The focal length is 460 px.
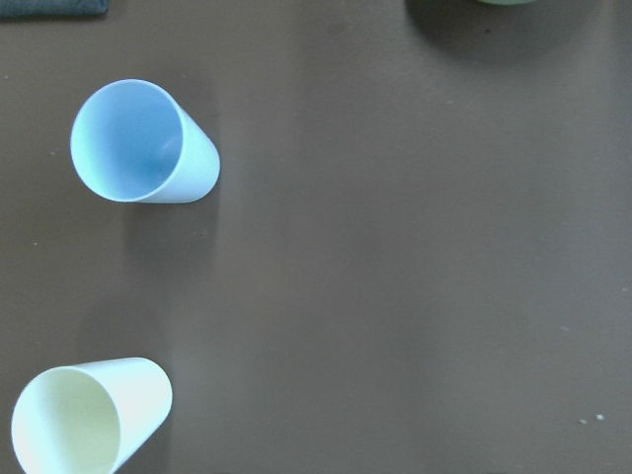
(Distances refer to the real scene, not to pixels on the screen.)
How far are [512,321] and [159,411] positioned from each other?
10.08 inches

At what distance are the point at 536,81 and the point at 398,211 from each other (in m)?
0.132

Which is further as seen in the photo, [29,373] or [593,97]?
[29,373]

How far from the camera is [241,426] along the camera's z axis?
0.341m

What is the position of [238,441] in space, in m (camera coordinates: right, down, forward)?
(-0.059, 0.154, 0.341)

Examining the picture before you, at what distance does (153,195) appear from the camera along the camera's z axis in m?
0.284

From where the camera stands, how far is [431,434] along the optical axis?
0.317 meters

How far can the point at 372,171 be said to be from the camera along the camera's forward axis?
33.5 centimetres

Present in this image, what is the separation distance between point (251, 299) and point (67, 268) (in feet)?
0.520

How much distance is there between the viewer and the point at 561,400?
0.305m

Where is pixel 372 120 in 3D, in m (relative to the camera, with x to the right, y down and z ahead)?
(0.041, -0.085, 0.337)

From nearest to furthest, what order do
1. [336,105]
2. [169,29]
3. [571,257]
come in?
[571,257], [336,105], [169,29]

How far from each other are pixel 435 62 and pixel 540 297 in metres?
0.182

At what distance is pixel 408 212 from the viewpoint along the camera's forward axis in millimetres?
329

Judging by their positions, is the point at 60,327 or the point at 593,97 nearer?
the point at 593,97

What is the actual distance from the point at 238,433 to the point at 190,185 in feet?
0.612

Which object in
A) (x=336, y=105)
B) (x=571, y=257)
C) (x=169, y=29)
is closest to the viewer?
(x=571, y=257)

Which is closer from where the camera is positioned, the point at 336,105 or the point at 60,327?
the point at 336,105

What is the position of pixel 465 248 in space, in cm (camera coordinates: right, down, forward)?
(10.4, 0.9, 32.1)

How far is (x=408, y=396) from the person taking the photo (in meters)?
0.321

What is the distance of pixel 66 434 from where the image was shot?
0.997 ft

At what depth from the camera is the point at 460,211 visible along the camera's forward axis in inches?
12.71

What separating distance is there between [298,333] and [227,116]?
0.579ft
